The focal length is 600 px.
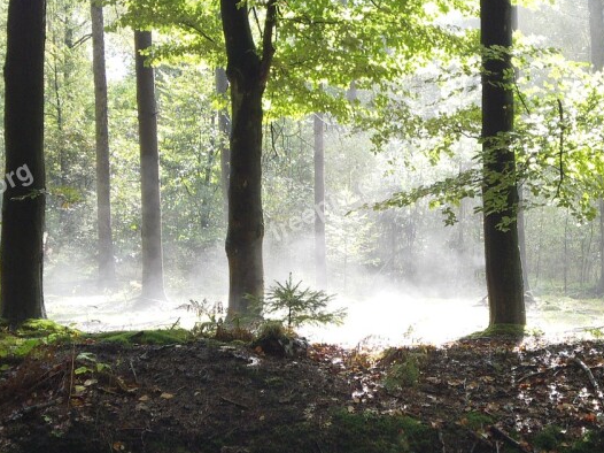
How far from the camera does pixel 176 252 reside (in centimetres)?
2695

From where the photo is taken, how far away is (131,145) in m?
23.2

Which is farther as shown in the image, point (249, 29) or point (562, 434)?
point (249, 29)

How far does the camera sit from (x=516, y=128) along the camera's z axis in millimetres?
6167

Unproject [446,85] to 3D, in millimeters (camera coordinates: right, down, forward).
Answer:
(1928, -1878, 7868)

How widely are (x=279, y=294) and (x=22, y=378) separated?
222 centimetres

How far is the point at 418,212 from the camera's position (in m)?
30.5

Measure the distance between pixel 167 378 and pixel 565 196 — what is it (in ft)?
13.4

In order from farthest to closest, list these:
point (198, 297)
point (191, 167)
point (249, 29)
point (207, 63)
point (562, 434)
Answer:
point (191, 167) → point (198, 297) → point (207, 63) → point (249, 29) → point (562, 434)

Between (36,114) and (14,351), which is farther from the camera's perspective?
(36,114)

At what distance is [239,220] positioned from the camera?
26.8ft

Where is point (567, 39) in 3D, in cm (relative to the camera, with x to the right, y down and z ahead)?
(1446, -1017, 3146)

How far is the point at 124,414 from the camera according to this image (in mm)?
3909

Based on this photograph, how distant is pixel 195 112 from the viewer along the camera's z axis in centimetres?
2377

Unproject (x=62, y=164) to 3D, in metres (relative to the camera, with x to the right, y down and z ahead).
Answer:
(-8.74, -2.25, 23.07)

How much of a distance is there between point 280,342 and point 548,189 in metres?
3.10

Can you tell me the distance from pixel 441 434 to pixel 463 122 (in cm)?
481

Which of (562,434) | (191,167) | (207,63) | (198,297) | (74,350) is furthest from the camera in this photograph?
(191,167)

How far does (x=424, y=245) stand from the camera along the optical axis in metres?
30.7

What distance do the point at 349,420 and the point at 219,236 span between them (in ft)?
74.4

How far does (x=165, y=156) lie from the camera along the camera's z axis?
24.4 m

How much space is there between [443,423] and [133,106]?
24561 mm

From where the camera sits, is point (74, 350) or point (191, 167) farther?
point (191, 167)
